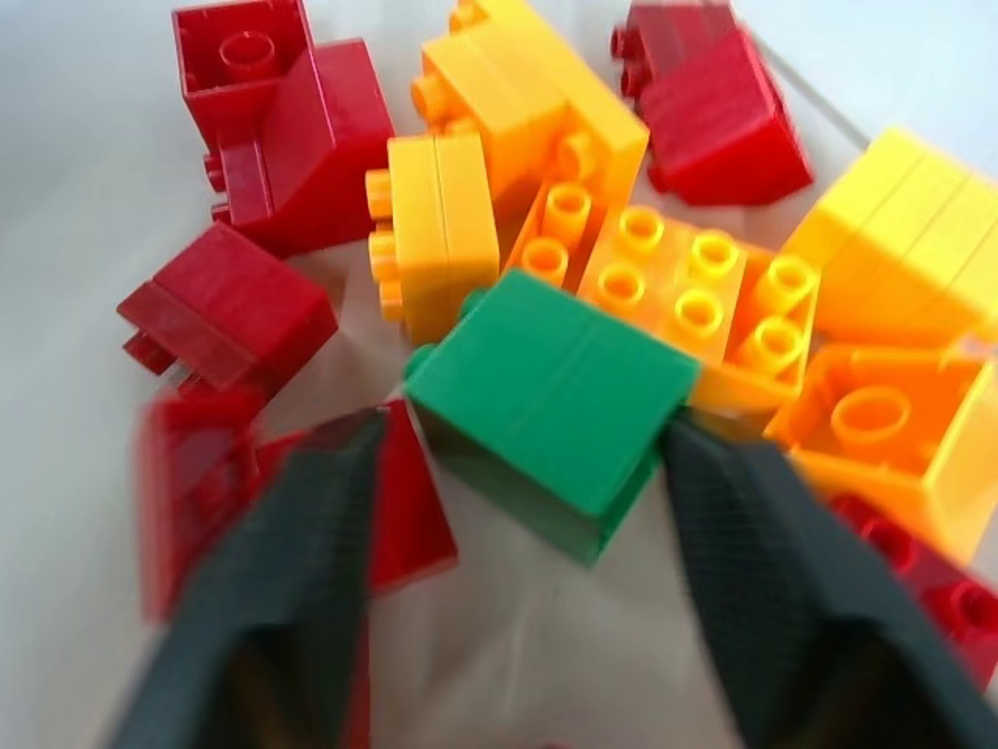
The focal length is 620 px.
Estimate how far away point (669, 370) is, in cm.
9.3
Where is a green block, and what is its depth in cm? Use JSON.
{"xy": [555, 406], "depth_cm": 9.2}
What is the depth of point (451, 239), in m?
0.110
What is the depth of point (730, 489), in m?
0.075
